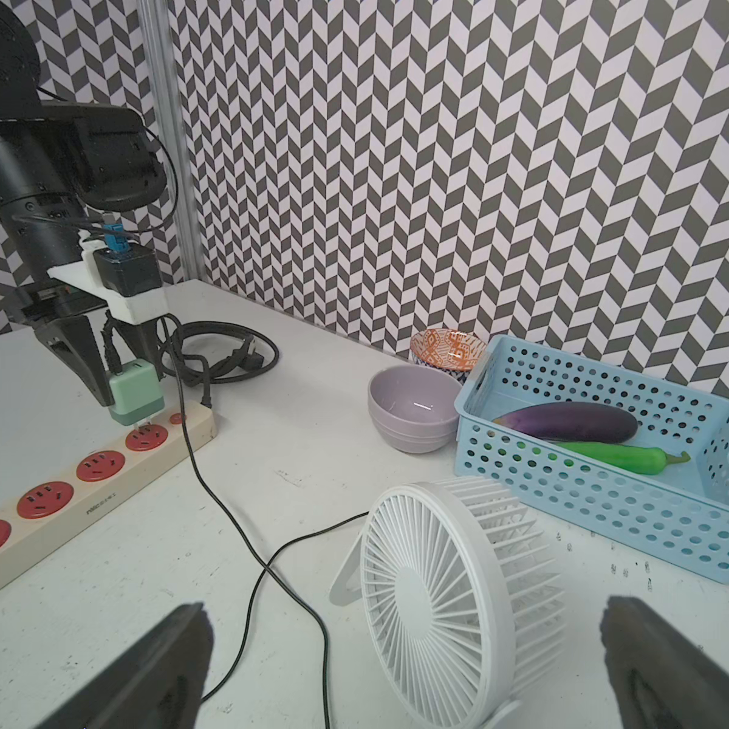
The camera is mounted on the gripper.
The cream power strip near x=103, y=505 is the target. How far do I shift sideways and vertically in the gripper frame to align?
left: 24.2 centimeters, down: 16.8 centimeters
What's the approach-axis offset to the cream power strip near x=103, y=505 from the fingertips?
20.9 centimeters
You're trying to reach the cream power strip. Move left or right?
left
